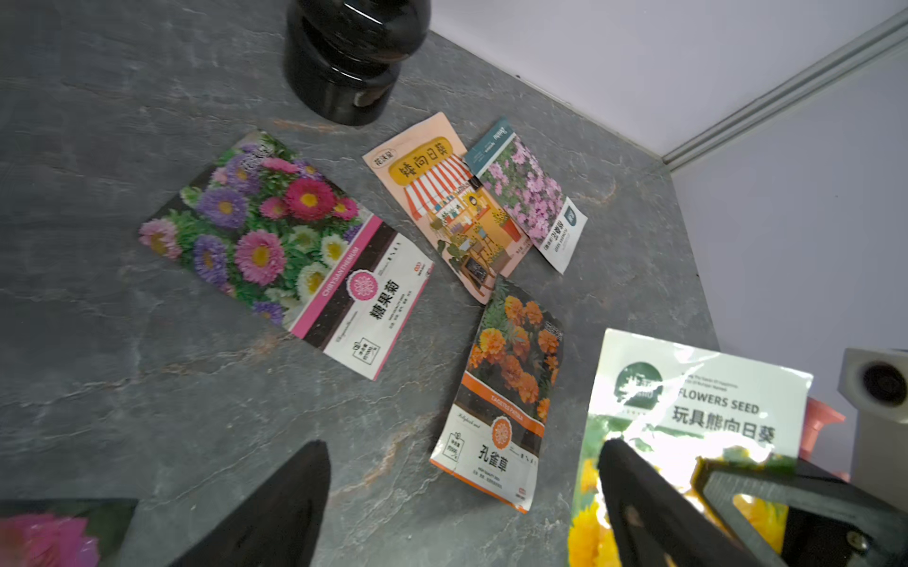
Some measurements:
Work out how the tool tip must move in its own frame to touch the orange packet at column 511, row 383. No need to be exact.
right: 0.05 metres / down: 0.13 metres / forward: 0.16 metres
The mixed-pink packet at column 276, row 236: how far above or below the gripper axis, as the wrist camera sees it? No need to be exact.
up: 0.01 metres
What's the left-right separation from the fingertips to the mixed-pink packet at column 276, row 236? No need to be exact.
left: 0.13 metres
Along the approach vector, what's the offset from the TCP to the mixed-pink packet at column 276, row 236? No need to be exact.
around 0.16 metres
